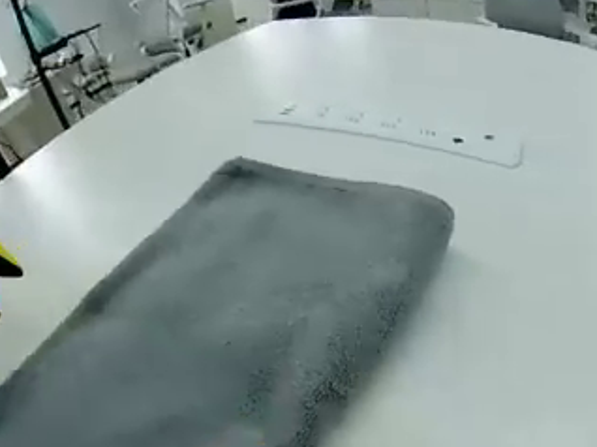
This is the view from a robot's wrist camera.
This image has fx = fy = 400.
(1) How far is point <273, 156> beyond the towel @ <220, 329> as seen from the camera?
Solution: About 16.6cm
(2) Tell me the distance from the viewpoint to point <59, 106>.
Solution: About 165.1cm
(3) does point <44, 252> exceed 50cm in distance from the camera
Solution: No
